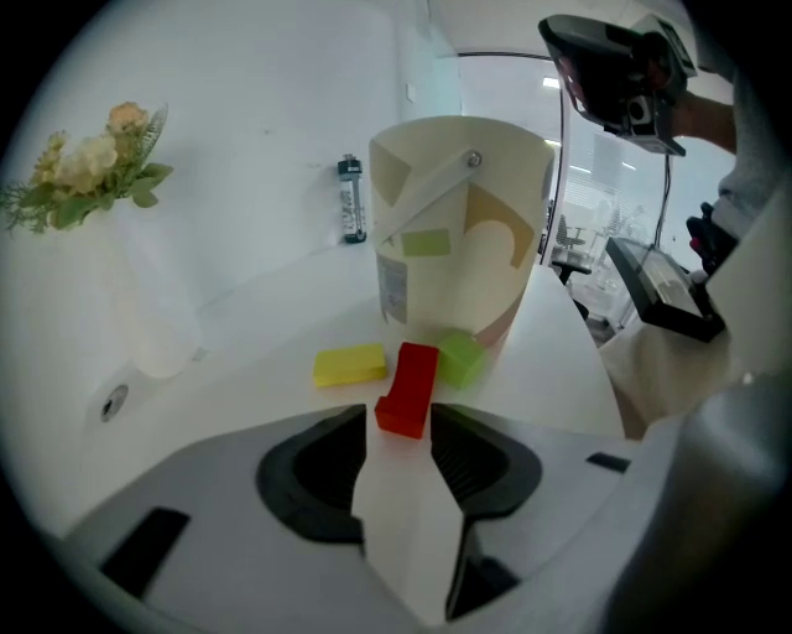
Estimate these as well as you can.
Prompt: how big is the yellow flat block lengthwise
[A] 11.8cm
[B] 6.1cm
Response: B

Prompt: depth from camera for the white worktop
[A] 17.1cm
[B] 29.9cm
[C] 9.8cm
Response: A

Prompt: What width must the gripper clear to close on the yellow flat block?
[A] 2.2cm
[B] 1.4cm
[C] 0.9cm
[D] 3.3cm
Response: D

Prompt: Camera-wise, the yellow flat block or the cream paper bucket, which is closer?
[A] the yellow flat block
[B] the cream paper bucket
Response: B

